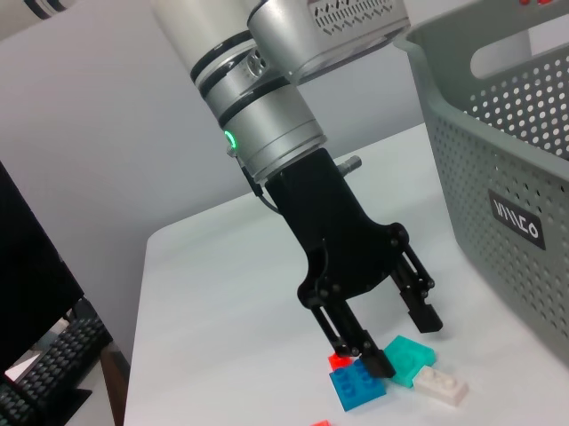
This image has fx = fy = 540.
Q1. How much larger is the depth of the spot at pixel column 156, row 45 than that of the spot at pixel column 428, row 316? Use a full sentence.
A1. The spot at pixel column 156, row 45 is more remote from the camera than the spot at pixel column 428, row 316 by 12.6 in.

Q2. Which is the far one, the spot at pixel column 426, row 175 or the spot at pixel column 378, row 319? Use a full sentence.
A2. From the camera's viewpoint, the farther of the spot at pixel column 426, row 175 and the spot at pixel column 378, row 319 is the spot at pixel column 426, row 175.

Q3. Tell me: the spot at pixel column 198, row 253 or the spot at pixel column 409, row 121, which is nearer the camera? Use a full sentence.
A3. For the spot at pixel column 198, row 253 versus the spot at pixel column 409, row 121, closer to the camera is the spot at pixel column 198, row 253.

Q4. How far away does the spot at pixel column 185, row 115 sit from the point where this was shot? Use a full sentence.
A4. The spot at pixel column 185, row 115 is at a depth of 29.7 in.

